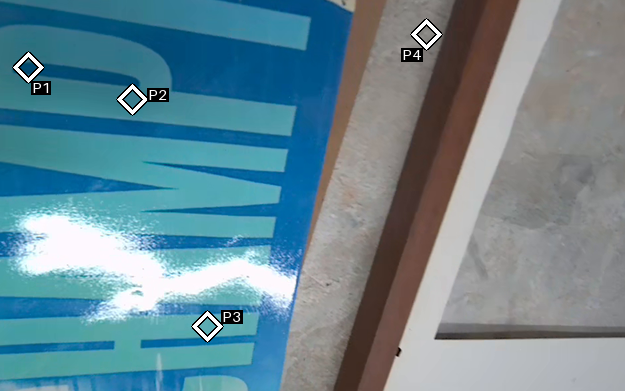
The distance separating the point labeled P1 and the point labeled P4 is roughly fifteen centimetres.
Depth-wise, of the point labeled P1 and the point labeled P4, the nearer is the point labeled P1.
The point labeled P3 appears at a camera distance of eighteen centimetres.
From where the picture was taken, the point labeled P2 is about fourteen centimetres away.
